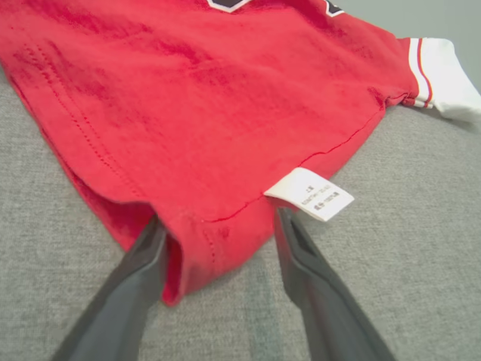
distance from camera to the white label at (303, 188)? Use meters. Depth: 0.128 m.
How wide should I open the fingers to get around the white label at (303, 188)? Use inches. 1.2 in or so.
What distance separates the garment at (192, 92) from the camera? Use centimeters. I'd estimate 15.6 cm.
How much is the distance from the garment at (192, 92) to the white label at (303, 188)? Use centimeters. I'd say 7.9 cm.
